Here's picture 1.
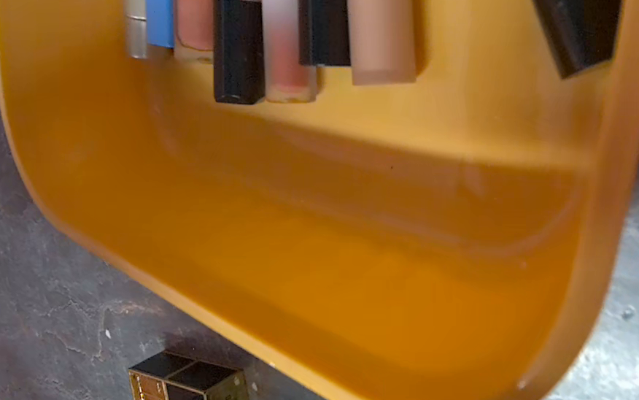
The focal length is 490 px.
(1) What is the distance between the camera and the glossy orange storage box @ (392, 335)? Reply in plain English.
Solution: The distance between the camera and the glossy orange storage box @ (392, 335) comes out to 5.4 inches.
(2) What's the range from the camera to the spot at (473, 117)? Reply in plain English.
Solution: In this image, the depth of the spot at (473, 117) is roughly 5.9 inches.
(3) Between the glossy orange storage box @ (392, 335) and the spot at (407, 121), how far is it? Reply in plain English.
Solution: The spot at (407, 121) and the glossy orange storage box @ (392, 335) sit about 2.7 inches from each other.
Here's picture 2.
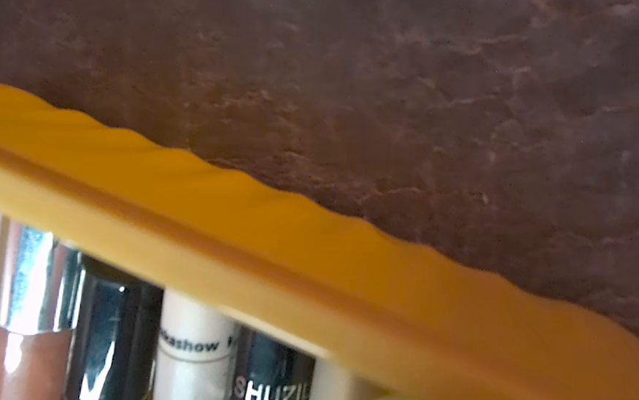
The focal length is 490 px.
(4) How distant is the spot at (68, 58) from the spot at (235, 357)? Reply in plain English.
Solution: The estimated distance from the spot at (68, 58) to the spot at (235, 357) is 3.5 inches.
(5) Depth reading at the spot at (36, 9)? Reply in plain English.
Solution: The camera is separated from the spot at (36, 9) by 5.8 inches.
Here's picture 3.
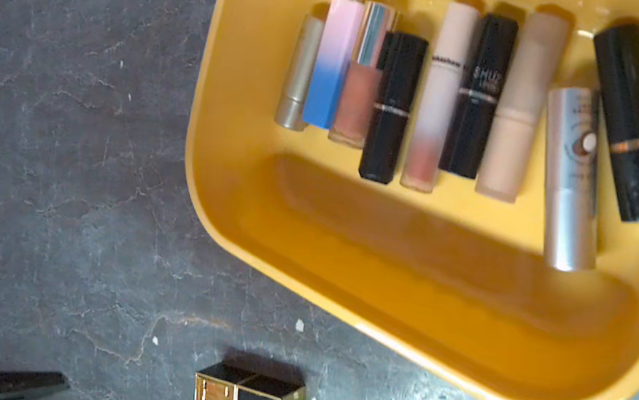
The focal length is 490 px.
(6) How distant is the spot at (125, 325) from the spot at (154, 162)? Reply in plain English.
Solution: The real-world distance between the spot at (154, 162) and the spot at (125, 325) is approximately 5.0 inches.
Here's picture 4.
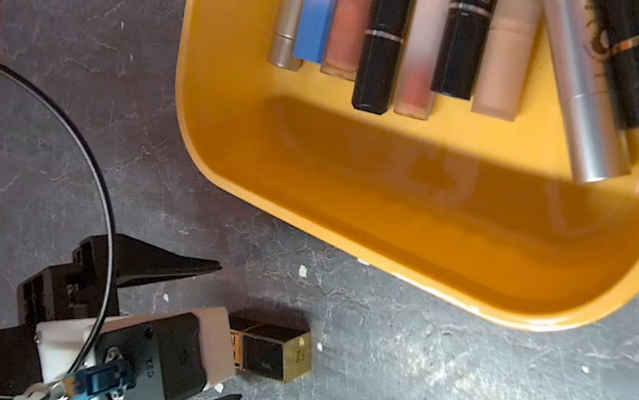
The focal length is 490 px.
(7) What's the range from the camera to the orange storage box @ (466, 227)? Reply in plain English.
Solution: The picture puts the orange storage box @ (466, 227) at a depth of 9.3 inches.
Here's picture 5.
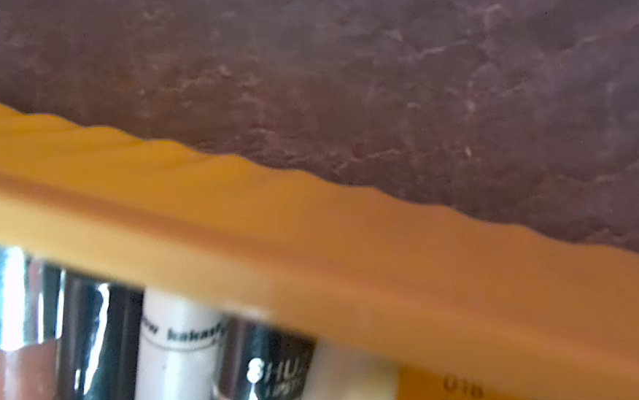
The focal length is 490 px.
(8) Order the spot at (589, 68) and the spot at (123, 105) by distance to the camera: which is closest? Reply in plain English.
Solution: The nearer to the camera, of the spot at (589, 68) and the spot at (123, 105), is the spot at (589, 68).
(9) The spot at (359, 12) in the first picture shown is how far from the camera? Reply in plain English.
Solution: In camera coordinates, the spot at (359, 12) in the first picture shown has a depth of 5.9 inches.
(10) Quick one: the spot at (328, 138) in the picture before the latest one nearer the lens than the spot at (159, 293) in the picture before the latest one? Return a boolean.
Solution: True
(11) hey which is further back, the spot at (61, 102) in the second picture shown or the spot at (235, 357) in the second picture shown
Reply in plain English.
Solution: Given the spot at (61, 102) in the second picture shown and the spot at (235, 357) in the second picture shown, the farther one from the lens is the spot at (61, 102) in the second picture shown.
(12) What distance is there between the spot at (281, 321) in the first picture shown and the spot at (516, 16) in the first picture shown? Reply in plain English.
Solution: The vector from the spot at (281, 321) in the first picture shown to the spot at (516, 16) in the first picture shown has a length of 4.2 inches.
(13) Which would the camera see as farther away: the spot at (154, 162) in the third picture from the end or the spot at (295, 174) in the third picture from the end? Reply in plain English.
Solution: Of the spot at (154, 162) in the third picture from the end and the spot at (295, 174) in the third picture from the end, the camera is farther from the spot at (154, 162) in the third picture from the end.
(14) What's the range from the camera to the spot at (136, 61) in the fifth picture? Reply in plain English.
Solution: Seen from the camera, the spot at (136, 61) in the fifth picture lies at a depth of 4.9 inches.
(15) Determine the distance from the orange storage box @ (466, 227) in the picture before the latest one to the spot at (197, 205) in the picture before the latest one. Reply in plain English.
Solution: The actual distance between the orange storage box @ (466, 227) in the picture before the latest one and the spot at (197, 205) in the picture before the latest one is close to 8.6 inches.
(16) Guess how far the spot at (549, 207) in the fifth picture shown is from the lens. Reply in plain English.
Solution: The spot at (549, 207) in the fifth picture shown appears at a camera distance of 3.9 inches.
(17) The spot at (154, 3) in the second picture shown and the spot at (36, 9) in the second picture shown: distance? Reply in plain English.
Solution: The segment joining the spot at (154, 3) in the second picture shown and the spot at (36, 9) in the second picture shown has a length of 1.5 inches.
